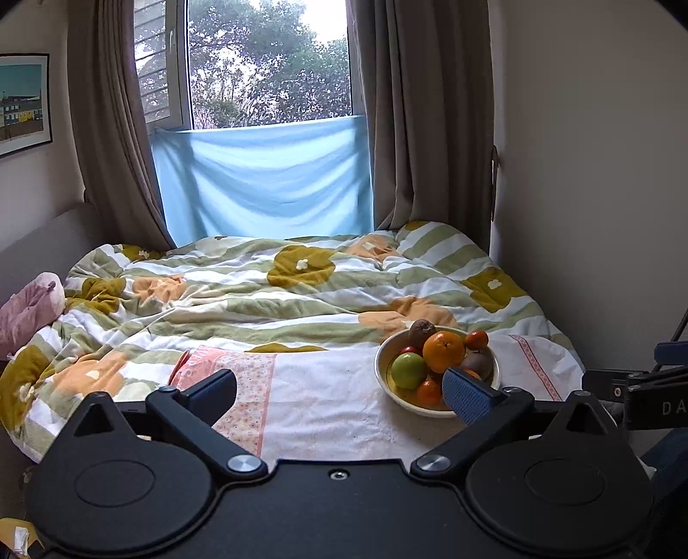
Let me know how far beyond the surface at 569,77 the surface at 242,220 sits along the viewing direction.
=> The surface at 242,220 sits deeper in the scene than the surface at 569,77, by 0.951 m.
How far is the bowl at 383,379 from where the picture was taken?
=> The bowl at 383,379 lies at roughly 0.462 m from the camera.
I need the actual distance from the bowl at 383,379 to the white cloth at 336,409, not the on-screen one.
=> The distance of the bowl at 383,379 from the white cloth at 336,409 is about 0.082 m.
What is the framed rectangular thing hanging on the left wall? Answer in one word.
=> Picture
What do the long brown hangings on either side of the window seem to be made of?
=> They seem to be made of a heavy woven fabric.
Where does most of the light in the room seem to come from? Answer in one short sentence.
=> Most of the light seems to be daylight coming through the window.
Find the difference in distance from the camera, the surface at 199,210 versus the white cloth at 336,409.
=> The distance from the camera to the surface at 199,210 exceeds that to the white cloth at 336,409 by 1.145 m.
